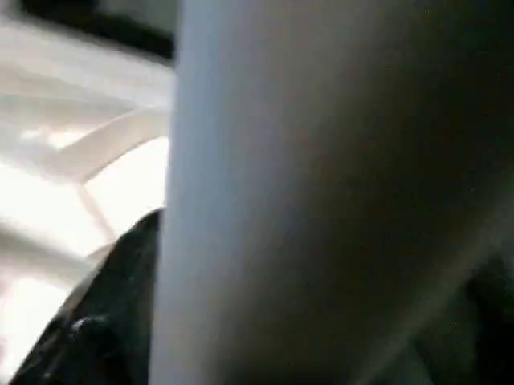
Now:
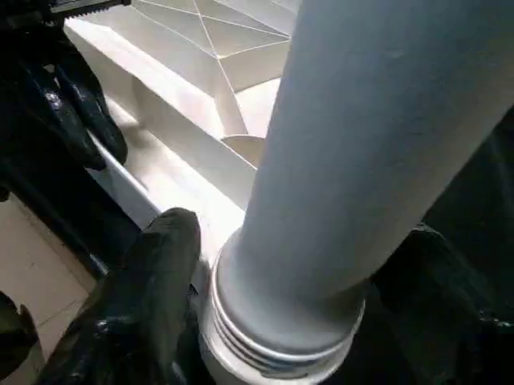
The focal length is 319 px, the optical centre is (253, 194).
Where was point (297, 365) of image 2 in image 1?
out of view
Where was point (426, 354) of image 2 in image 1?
on the gripper
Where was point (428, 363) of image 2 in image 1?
on the gripper
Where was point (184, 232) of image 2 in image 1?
on the gripper
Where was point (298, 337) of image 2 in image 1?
out of view
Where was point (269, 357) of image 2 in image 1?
out of view
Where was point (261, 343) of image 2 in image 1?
out of view
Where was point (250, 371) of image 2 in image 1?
out of view
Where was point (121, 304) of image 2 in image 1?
on the gripper
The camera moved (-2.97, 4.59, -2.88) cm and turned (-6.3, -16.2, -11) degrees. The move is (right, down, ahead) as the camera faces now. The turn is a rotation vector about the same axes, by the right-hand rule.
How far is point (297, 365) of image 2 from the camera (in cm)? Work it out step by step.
Match in image 1: out of view, so can't triangulate
Depth by eye ~ 8.9 cm
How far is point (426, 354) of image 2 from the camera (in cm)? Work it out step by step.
Match in image 1: it moves with the camera, so can't triangulate
Depth by eye ~ 7.0 cm
